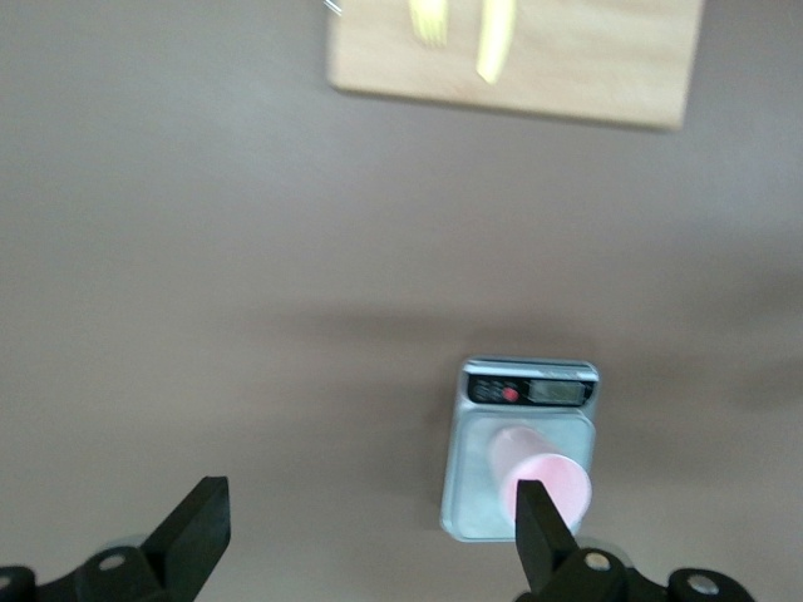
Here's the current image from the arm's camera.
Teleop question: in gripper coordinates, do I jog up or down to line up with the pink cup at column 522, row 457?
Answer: Shift down.
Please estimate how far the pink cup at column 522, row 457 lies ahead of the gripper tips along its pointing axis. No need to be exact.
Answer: 0.26 m more.
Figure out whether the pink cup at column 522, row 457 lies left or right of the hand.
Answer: For the pink cup at column 522, row 457, it's right.
